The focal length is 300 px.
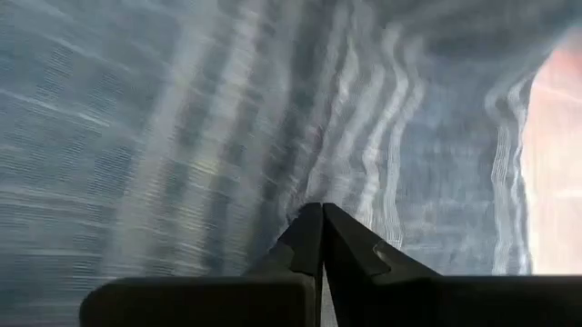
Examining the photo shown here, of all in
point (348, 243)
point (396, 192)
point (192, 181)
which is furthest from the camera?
point (396, 192)

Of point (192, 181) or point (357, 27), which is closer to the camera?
point (192, 181)

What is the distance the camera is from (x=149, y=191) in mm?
93

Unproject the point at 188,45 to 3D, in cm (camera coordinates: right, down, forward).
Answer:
(-3.9, -4.5, 10.8)

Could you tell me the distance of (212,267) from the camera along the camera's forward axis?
9.6cm

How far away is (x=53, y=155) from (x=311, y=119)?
8.9 cm

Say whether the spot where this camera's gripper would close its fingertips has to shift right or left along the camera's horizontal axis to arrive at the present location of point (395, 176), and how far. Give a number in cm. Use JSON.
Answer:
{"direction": "right", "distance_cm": 3.9}

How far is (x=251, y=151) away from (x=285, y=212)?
27 millimetres

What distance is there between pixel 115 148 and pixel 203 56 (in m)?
0.046

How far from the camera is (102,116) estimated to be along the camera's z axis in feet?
0.298

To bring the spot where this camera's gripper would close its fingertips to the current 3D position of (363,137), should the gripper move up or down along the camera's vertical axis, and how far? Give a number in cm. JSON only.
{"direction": "up", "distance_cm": 3.3}

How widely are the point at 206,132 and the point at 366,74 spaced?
0.082m

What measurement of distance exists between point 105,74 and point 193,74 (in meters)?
0.028

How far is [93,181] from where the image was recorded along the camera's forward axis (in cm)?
8.6

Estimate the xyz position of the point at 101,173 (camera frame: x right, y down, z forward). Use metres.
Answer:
(-0.058, 0.002, 0.088)

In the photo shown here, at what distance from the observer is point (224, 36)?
11.5cm

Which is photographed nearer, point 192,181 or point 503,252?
point 192,181

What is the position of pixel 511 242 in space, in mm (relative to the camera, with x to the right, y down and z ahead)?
(123, 43, 164)

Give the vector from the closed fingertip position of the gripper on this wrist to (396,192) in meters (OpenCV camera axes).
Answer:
(0.039, -0.007, 0.030)

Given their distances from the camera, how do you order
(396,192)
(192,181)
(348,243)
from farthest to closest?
1. (396,192)
2. (192,181)
3. (348,243)

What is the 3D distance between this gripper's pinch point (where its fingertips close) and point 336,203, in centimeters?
1.6

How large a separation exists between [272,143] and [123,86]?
5.4 centimetres

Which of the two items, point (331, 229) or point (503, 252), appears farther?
point (503, 252)

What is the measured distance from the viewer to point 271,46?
0.124 m

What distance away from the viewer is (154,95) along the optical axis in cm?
9.9

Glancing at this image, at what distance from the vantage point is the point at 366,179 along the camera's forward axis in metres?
0.133

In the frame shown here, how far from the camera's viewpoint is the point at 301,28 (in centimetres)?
13.1
